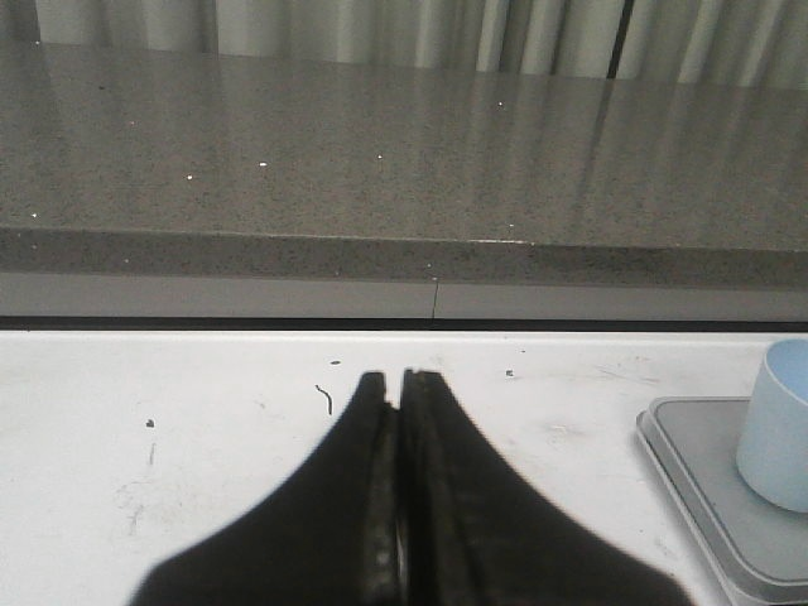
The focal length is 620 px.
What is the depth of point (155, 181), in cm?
57.6
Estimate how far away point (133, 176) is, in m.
0.58
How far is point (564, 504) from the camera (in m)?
0.41
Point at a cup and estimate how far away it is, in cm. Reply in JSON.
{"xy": [773, 447], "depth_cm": 35.6}
